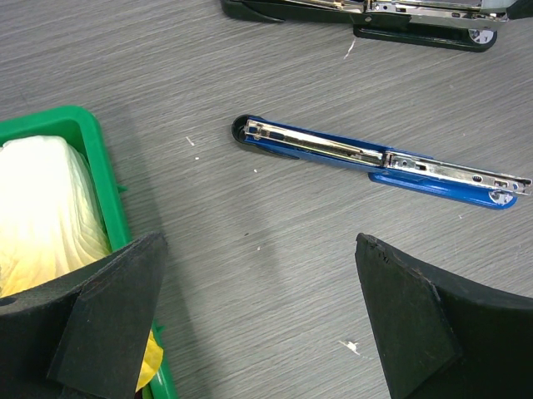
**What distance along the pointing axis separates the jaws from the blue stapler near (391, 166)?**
5.1 inches

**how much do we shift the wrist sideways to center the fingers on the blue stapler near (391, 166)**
4.6 inches right

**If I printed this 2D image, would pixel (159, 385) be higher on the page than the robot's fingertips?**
no

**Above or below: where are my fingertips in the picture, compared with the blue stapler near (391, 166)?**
below

